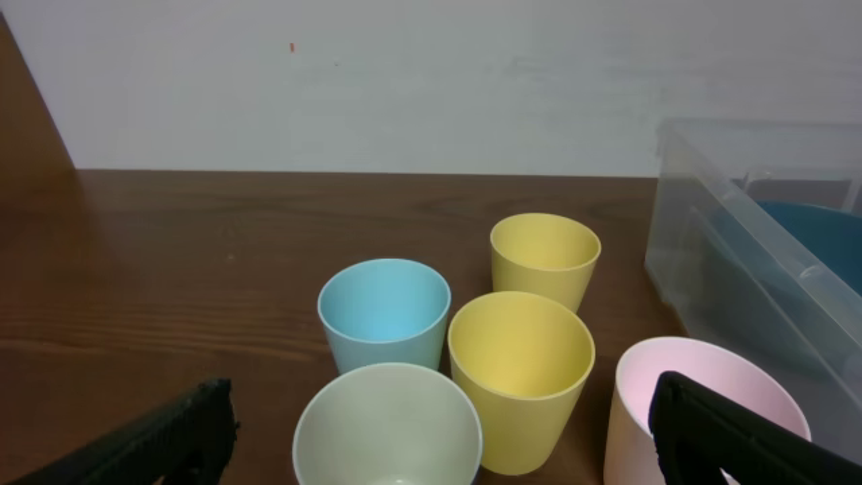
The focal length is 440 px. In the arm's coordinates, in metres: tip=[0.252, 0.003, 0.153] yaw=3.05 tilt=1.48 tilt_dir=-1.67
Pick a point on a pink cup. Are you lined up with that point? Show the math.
Pink cup: pixel (714, 365)
Where the gripper would land, going straight down: below the picture
Error right in the picture ~ 0.146 m
Error up in the picture ~ 0.093 m
Picture right, in the arm's axes = (cos(yaw), sin(yaw)) = (cos(3.05), sin(3.05)) = (-0.996, 0.091)
Picture up, in the arm's axes = (-sin(yaw), cos(yaw)) = (-0.091, -0.996)
Move = error right * picture right + error up * picture up = 0.146 * (-0.996, 0.091) + 0.093 * (-0.091, -0.996) = (-0.154, -0.079) m
Goal = tip + move = (0.252, 0.003) + (-0.154, -0.079) = (0.098, -0.076) m
Distance to move = sqrt((-0.154)**2 + (-0.079)**2) = 0.173 m
Lined up (within 0.02 m)? 0.173 >= 0.02, so no
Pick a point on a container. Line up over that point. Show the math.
Container: pixel (761, 301)
Where the gripper would land, going straight down: below the picture
Error right in the picture ~ 0.169 m
Error up in the picture ~ 0.109 m
Picture right, in the arm's axes = (cos(yaw), sin(yaw)) = (cos(3.05), sin(3.05)) = (-0.996, 0.091)
Picture up, in the arm's axes = (-sin(yaw), cos(yaw)) = (-0.091, -0.996)
Move = error right * picture right + error up * picture up = 0.169 * (-0.996, 0.091) + 0.109 * (-0.091, -0.996) = (-0.178, -0.093) m
Goal = tip + move = (0.252, 0.003) + (-0.178, -0.093) = (0.074, -0.090) m
Distance to move = sqrt((-0.178)**2 + (-0.093)**2) = 0.201 m
Lined up already (within 0.02 m)? 0.201 >= 0.02, so no
